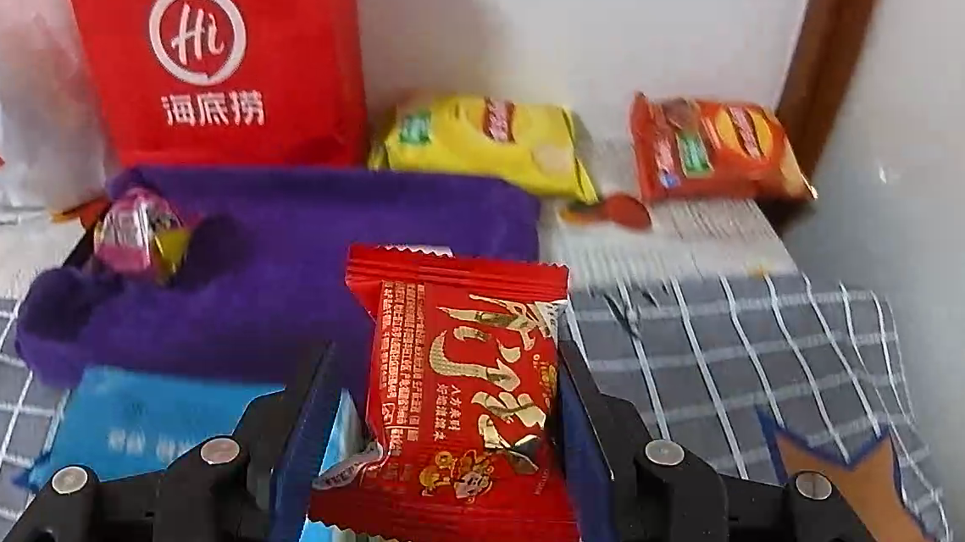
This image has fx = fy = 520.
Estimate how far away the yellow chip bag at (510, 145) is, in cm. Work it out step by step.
Physical span ≈ 16.2 cm
Edges: (391, 128), (578, 155)
Apparent span = √((578 − 391)² + (155 − 128)²) = 189 px
Depth = focal length × physical span / apparent span = 520 × 16.2 / 189 = 44.6 cm
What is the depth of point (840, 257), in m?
0.439
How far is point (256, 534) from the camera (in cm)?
6.1
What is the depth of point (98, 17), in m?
0.326
